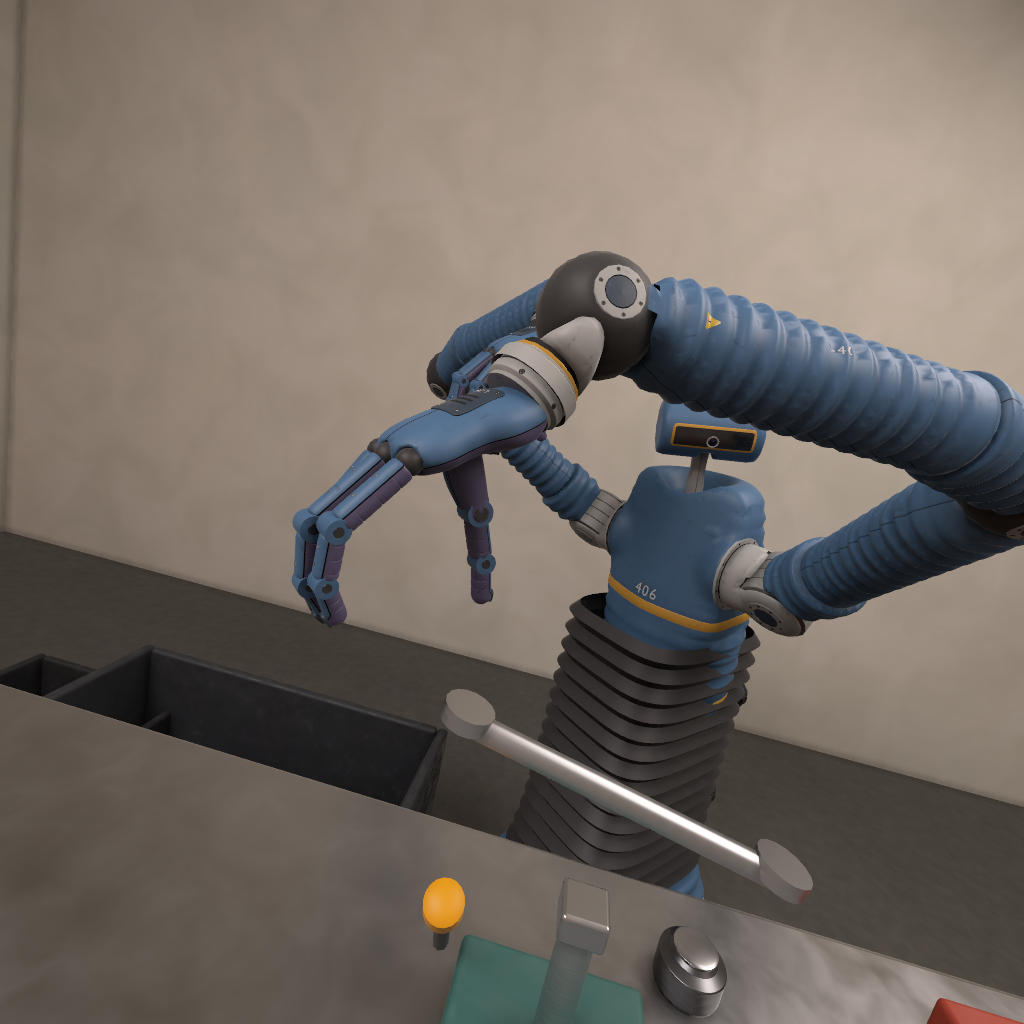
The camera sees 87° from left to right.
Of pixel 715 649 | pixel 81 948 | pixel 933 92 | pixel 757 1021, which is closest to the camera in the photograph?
pixel 81 948

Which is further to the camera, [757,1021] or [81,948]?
[757,1021]

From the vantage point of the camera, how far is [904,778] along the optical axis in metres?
2.503

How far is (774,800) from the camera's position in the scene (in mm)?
2129

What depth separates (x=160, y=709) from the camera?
63.18 inches

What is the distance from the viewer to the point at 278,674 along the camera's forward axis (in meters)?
2.252

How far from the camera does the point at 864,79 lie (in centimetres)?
212.1

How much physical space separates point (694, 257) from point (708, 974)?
2.475 metres

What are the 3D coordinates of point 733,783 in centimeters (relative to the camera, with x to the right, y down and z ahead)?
(90.6, 111.1, 218.2)

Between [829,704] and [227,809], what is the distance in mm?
2762

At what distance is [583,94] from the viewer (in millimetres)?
2274

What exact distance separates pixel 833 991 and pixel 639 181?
2.610 metres

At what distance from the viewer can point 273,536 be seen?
281.9 cm

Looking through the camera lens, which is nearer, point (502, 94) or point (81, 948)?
point (81, 948)

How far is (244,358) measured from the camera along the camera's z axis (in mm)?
2684

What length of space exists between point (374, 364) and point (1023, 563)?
305.2 cm

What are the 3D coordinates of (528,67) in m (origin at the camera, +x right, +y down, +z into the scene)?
(0.071, -1.908, 2.288)

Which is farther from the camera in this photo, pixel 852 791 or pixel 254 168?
pixel 254 168

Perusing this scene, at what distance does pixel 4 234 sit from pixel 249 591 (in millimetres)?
2187

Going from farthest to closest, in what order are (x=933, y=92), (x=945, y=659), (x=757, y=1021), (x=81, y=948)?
(x=945, y=659) > (x=933, y=92) > (x=757, y=1021) > (x=81, y=948)

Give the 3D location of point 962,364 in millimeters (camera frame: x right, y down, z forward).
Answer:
(1883, -617, 2229)

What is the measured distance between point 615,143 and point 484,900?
2683mm

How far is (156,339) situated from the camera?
273.7cm
